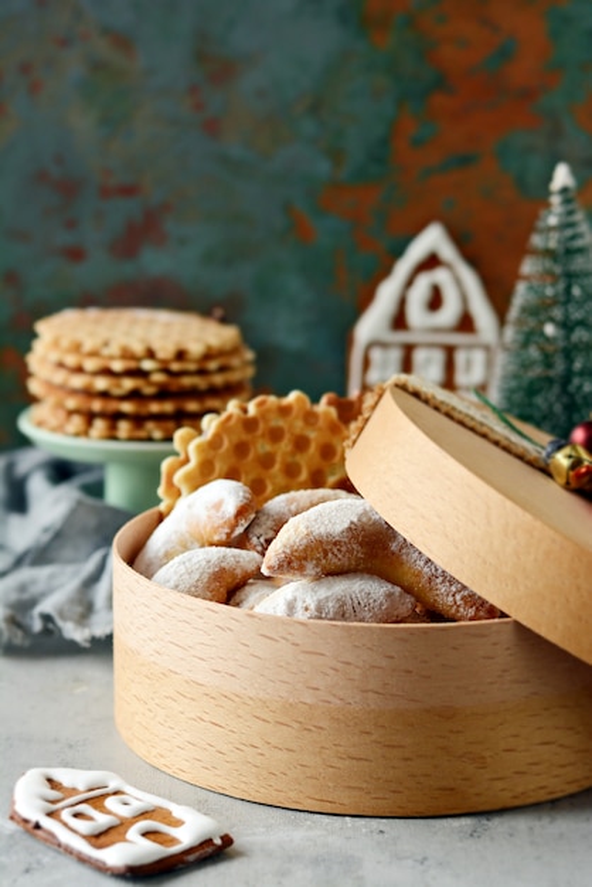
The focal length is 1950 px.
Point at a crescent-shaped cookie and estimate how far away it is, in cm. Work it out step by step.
Position in the image: (367, 553)
Endpoints: (282, 527), (497, 609)
Size in the image = sqrt((497 - 282)^2 + (609 - 527)^2) = 230 px
Real size ≈ 6.7 cm
Distance = focal length * real size / size in the image = 1950 * 6.7 / 230 = 56.8 cm
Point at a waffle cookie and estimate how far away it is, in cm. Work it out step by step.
Position in the image: (133, 370)
Endpoints: (29, 376), (252, 364)
Size in the image = sqrt((252 - 29)^2 + (376 - 364)^2) = 223 px
Real size ≈ 8.8 cm
Distance = focal length * real size / size in the image = 1950 * 8.8 / 223 = 77.0 cm
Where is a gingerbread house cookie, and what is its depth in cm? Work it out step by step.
Position in the image: (427, 320)
Endpoints: (363, 390), (462, 257)
Size in the image = sqrt((462 - 363)^2 + (390 - 257)^2) = 166 px
Real size ≈ 7.5 cm
Distance = focal length * real size / size in the image = 1950 * 7.5 / 166 = 88.1 cm
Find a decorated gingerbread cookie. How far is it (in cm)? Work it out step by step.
Position in the image: (112, 822)
Endpoints: (13, 797), (220, 850)
Size in the image = sqrt((220 - 13)^2 + (850 - 797)^2) = 214 px
Real size ≈ 5.9 cm
Distance = focal length * real size / size in the image = 1950 * 5.9 / 214 = 53.8 cm
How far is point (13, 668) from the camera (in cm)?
67.1
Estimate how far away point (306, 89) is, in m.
0.874
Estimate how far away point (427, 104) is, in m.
0.877
